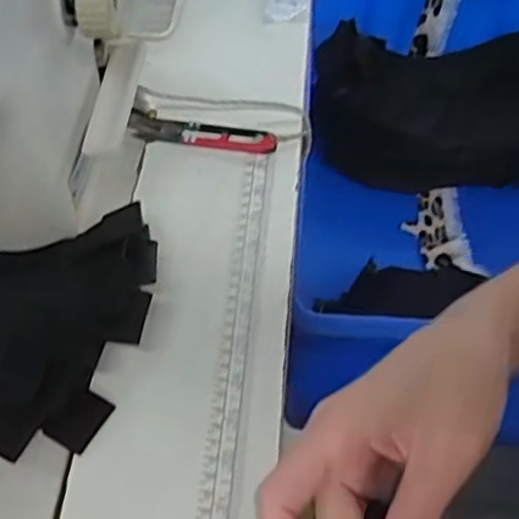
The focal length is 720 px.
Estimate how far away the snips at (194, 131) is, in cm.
51.9
